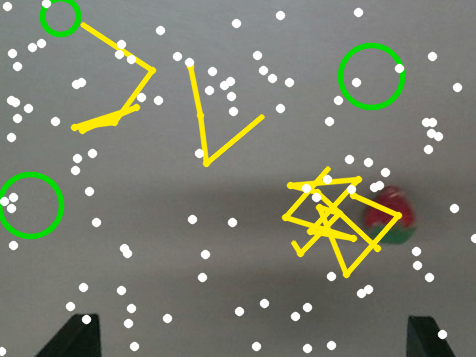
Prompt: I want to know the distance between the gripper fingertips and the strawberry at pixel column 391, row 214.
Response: About 17.9 centimetres straight-line.

